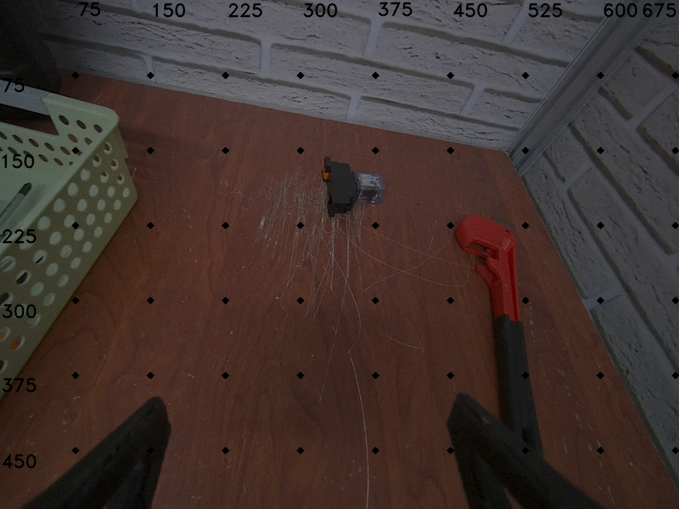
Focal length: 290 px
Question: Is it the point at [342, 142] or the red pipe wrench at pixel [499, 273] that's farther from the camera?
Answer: point at [342, 142]

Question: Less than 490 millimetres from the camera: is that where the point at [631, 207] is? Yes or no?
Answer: yes

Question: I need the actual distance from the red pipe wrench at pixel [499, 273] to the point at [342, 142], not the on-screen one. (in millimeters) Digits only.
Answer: 243

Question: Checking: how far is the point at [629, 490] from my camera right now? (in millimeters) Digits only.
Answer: 236

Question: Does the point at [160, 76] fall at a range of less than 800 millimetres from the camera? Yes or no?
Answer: yes

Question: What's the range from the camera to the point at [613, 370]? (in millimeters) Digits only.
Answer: 295

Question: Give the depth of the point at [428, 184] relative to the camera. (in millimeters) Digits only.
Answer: 383

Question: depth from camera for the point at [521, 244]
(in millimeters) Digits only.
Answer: 360

